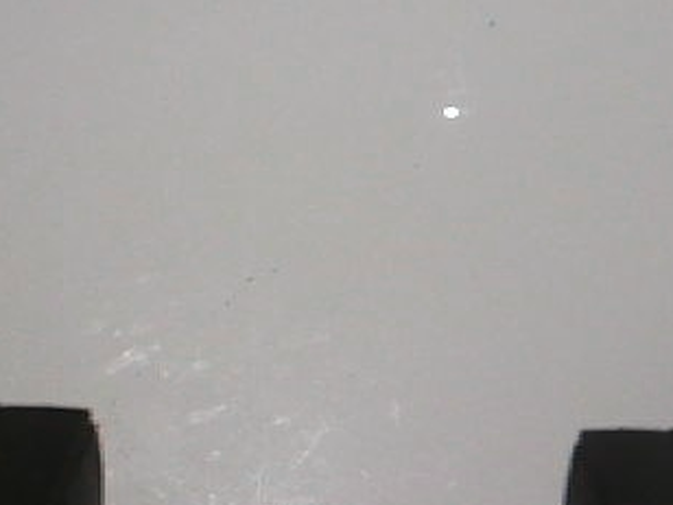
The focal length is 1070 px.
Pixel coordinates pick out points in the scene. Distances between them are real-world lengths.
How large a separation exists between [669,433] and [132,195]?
473 mm

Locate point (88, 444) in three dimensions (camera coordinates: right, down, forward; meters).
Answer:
(-0.024, 0.019, 0.106)

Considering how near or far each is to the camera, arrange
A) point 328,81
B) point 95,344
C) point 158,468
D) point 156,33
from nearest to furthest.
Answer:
point 158,468 < point 95,344 < point 328,81 < point 156,33

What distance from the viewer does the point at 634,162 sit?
0.553m

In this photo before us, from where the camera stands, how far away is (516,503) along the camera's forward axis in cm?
41.1

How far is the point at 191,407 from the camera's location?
1.484 feet

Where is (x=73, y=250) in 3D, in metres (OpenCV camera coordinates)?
(-0.129, -0.001, 0.528)

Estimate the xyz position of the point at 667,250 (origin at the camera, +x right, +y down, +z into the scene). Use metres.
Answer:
(0.156, -0.001, 0.506)

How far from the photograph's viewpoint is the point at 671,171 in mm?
547

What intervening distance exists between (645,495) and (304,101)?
52.4 centimetres

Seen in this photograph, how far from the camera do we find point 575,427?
43.6 cm

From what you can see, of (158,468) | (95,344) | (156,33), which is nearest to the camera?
(158,468)

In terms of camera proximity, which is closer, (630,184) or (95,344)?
(95,344)

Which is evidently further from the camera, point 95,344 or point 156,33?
point 156,33

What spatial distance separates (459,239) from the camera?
0.519 meters

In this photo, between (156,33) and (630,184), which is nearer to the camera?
(630,184)

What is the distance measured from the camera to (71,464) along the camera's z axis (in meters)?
0.101

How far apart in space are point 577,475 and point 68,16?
63.9 cm

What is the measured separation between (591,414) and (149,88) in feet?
1.070

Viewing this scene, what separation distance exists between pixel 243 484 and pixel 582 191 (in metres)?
0.233

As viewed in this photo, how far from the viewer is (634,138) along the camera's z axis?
568 mm

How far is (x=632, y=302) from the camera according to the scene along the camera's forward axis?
48.3 centimetres

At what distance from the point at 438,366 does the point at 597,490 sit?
14.37 inches
